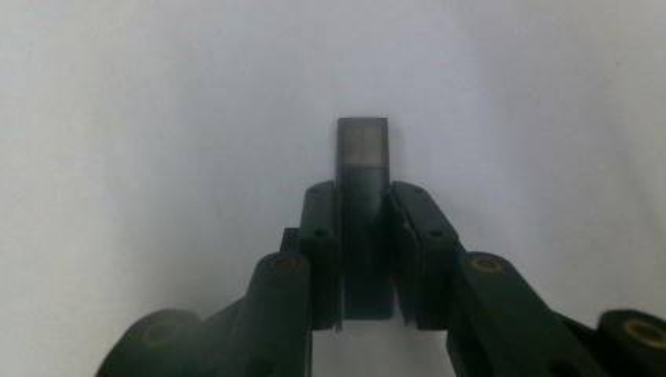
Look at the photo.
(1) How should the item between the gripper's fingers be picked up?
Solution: Grip it gently by its long sides.
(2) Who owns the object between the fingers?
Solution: Can't tell from the photo.
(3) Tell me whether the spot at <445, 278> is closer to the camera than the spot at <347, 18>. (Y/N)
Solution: Y.
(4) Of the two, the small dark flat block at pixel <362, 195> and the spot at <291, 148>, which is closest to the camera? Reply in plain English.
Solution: Between the small dark flat block at pixel <362, 195> and the spot at <291, 148>, the one more in the foreground is the small dark flat block at pixel <362, 195>.
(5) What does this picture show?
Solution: A black robotic gripper has its two fingers on either side of a slim dark object with a translucent end, on a plain white surface.
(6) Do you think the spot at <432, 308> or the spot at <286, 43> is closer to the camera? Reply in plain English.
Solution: Of the spot at <432, 308> and the spot at <286, 43>, the one in front from the camera's view is the spot at <432, 308>.
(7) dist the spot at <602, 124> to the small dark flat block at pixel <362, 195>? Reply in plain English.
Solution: A string stretched from the spot at <602, 124> to the small dark flat block at pixel <362, 195> would measure 8.6 centimeters.
